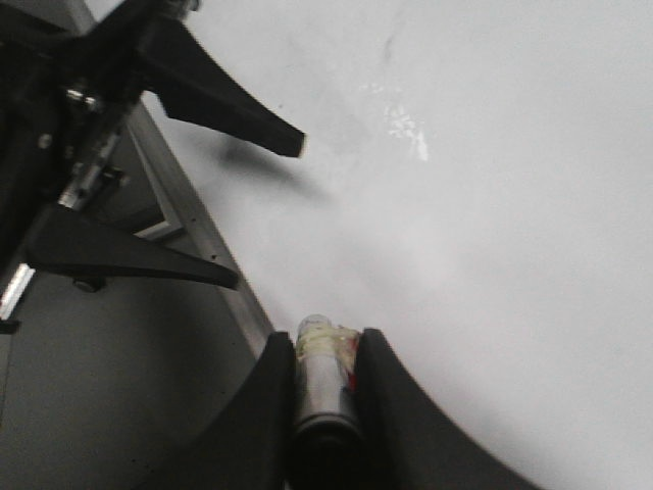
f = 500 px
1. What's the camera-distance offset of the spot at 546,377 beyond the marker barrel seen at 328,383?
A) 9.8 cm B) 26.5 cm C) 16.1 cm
A)
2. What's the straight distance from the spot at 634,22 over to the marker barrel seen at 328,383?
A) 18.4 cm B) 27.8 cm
A)
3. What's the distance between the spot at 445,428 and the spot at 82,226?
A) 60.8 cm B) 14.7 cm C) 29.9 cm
B)
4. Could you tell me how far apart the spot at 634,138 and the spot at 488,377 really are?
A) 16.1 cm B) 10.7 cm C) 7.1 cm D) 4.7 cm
B)
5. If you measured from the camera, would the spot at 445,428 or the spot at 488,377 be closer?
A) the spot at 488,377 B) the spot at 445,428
B)
